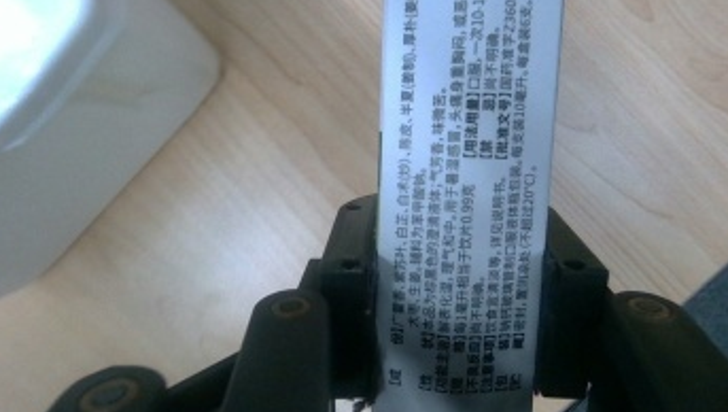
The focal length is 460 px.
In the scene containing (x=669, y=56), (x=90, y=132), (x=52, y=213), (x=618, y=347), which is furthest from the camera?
(x=669, y=56)

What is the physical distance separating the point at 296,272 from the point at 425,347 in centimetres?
17.0

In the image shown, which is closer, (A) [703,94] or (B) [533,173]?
(B) [533,173]

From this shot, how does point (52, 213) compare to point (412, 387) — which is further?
point (52, 213)

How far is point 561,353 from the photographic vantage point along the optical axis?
0.078 m

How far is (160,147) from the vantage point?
0.235m

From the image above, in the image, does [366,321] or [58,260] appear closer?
[366,321]

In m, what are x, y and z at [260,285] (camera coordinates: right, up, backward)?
(-0.054, -0.042, -0.246)

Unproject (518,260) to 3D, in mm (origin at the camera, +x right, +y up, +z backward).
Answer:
(27, -9, -78)

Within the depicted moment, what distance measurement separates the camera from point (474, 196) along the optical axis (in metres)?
0.078

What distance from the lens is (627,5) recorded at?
0.734 ft

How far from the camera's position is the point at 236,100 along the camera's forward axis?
234 mm

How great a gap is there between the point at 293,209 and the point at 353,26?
0.096m

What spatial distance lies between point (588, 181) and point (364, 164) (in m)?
0.118

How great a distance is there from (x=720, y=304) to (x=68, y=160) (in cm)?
119.8

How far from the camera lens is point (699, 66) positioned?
22.7 cm

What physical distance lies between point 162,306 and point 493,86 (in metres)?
0.226

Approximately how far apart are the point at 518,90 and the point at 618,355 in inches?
1.74

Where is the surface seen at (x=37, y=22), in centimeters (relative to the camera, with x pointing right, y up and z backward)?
(-7.1, 4.0, -10.6)

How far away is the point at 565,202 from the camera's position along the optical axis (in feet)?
0.777

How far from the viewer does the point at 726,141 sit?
9.08 inches

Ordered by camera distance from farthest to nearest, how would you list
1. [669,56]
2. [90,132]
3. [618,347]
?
[669,56] → [90,132] → [618,347]

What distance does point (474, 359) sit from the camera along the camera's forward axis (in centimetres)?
8.0
